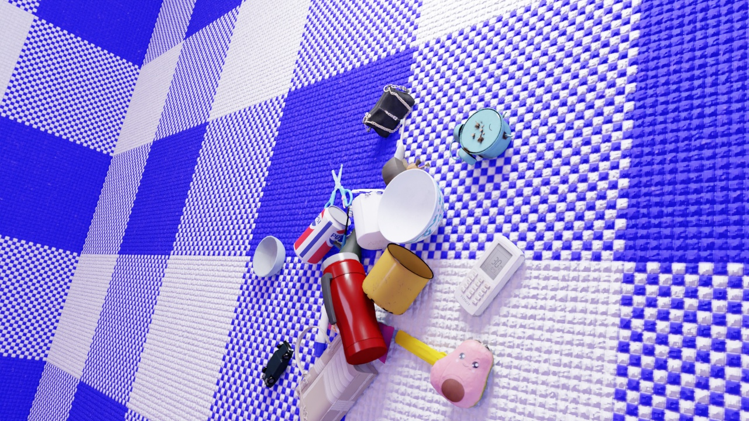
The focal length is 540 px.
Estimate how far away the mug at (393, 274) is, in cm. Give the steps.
Opposite edges: (415, 254), (377, 305)
Physical size parallel to the image plane ≈ 11.9 cm
Size in the image = √((415 − 377)² + (305 − 254)²) = 64 px
Depth = focal length × physical size ÷ size in the image = 540 × 11.9 ÷ 64 = 100.4 cm
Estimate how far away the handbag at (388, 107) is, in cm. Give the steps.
Opposite edges: (405, 87), (375, 131)
Physical size parallel to the image plane ≈ 11.7 cm
Size in the image = √((405 − 375)² + (131 − 87)²) = 53 px
Depth = focal length × physical size ÷ size in the image = 540 × 11.7 ÷ 53 = 119.2 cm
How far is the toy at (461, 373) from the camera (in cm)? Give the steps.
Opposite edges: (489, 349), (441, 396)
Physical size parallel to the image plane ≈ 10.6 cm
Size in the image = √((489 − 441)² + (396 − 349)²) = 67 px
Depth = focal length × physical size ÷ size in the image = 540 × 10.6 ÷ 67 = 85.4 cm
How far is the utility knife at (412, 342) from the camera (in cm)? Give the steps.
Opposite edges: (378, 323), (446, 354)
Physical size parallel to the image plane ≈ 13.6 cm
Size in the image = √((446 − 378)² + (354 − 323)²) = 75 px
Depth = focal length × physical size ÷ size in the image = 540 × 13.6 ÷ 75 = 97.9 cm
